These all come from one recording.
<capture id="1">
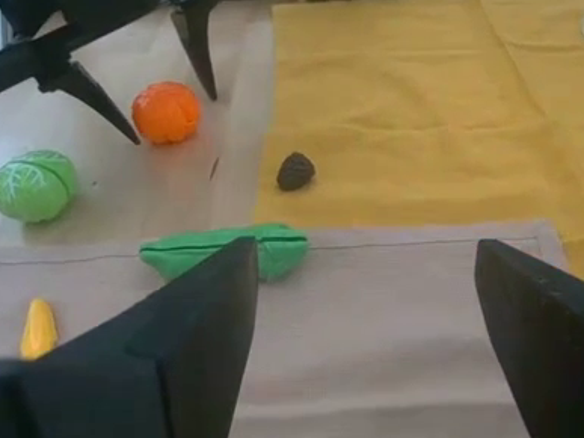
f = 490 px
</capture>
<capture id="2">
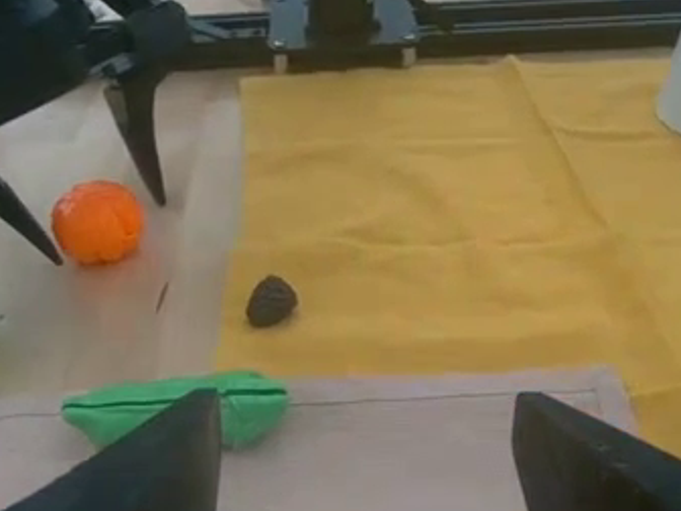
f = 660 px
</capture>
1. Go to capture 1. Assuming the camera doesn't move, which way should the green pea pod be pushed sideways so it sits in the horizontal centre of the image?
right
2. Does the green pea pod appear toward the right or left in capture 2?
left
